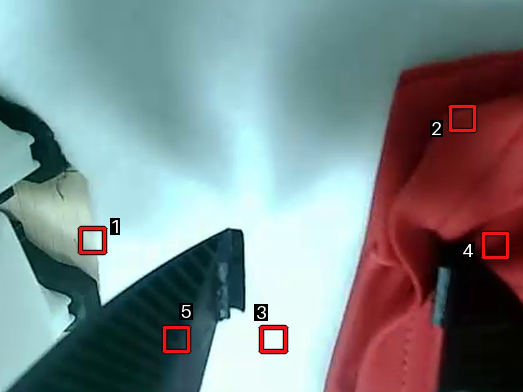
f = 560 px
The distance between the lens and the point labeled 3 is 5.7 in.
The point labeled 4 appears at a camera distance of 4.3 in.
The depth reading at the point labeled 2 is 3.9 in.
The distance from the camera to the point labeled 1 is 6.1 in.
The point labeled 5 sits 3.9 in from the camera.
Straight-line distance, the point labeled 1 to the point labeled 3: 2.2 in.
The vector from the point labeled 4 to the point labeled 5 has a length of 2.5 in.
